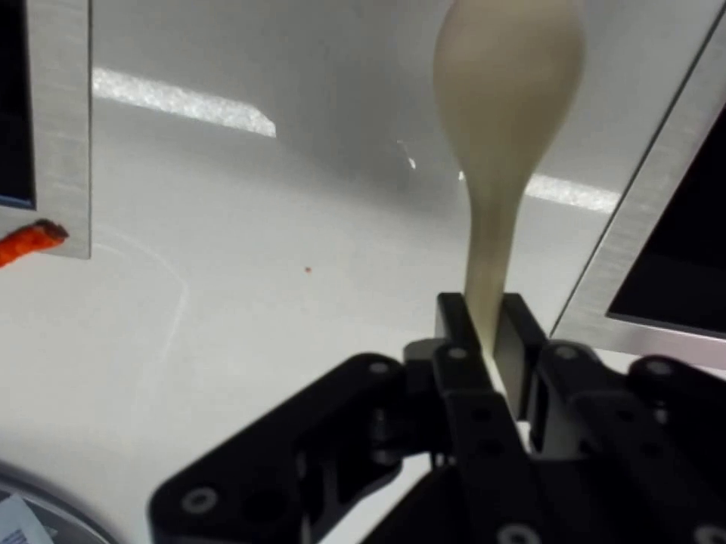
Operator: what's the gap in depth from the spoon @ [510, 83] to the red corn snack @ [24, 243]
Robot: 4.2cm.
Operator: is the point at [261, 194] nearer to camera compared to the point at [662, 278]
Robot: Yes.
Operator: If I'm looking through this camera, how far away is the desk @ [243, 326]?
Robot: 21.6cm.
